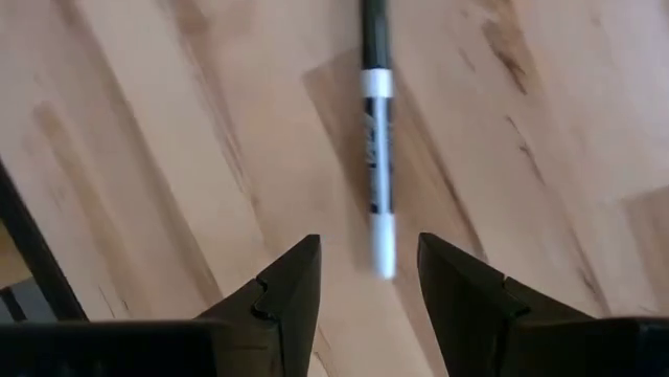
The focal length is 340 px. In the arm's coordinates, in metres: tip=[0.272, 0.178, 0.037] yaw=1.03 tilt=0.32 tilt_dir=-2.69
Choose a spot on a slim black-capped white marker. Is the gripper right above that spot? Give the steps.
Slim black-capped white marker: pixel (377, 74)
Going straight down, the gripper lands at: (391, 211)
Offset right in the image ≈ -0.007 m
Offset up in the image ≈ 0.059 m
Image right, in the arm's axes = (cos(yaw), sin(yaw)) = (cos(1.03), sin(1.03)) = (0.515, 0.857)
Image up, in the arm's axes = (-sin(yaw), cos(yaw)) = (-0.857, 0.515)
Move = offset right · image right + offset up · image up = -0.007 · (0.515, 0.857) + 0.059 · (-0.857, 0.515) = (-0.054, 0.024) m
Goal = tip + move = (0.272, 0.178) + (-0.054, 0.024) = (0.218, 0.202) m
Distance to move = √((-0.054)² + 0.024²) = 0.059 m
Lined up (within 0.02 m)? 0.059 ≥ 0.02, so no
